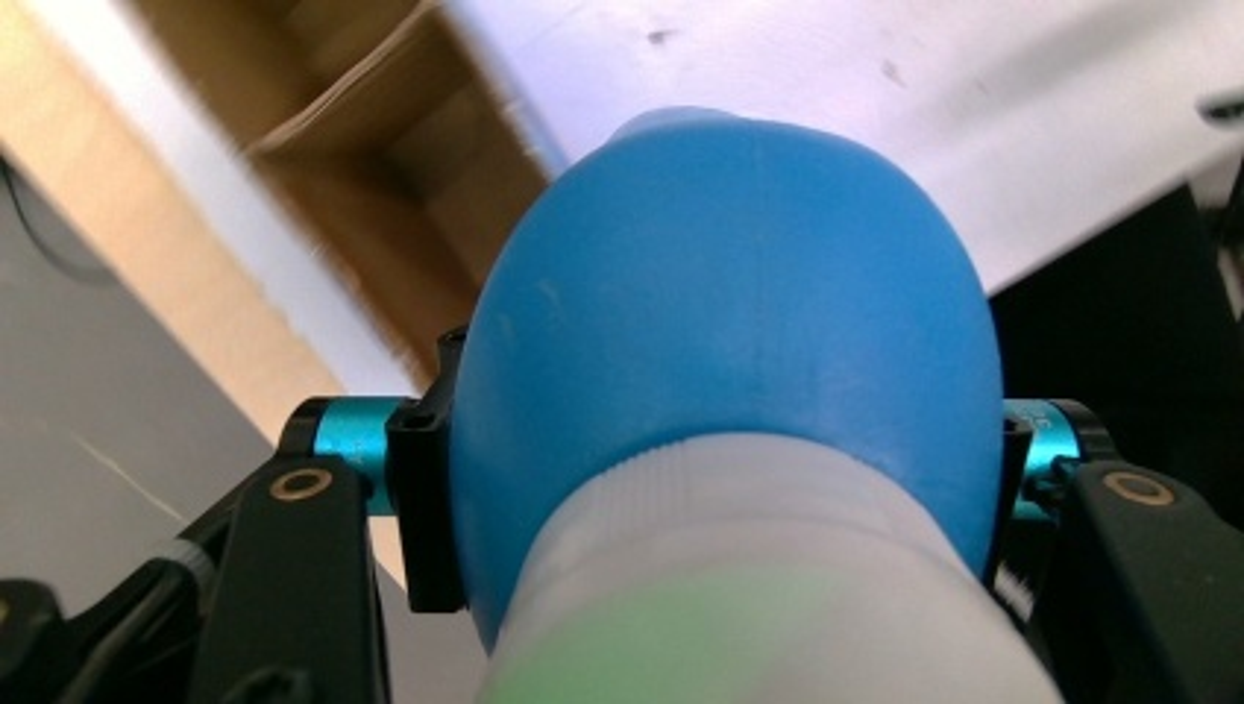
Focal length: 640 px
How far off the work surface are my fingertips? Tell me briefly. To bring its tips level with the work surface, the hand must descend 0.318 m.
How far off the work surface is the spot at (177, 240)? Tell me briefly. Relative to the work surface, the height of the spot at (177, 240) is 0.000 m.
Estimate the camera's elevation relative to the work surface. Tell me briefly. The lens's height over the work surface is 0.423 m.
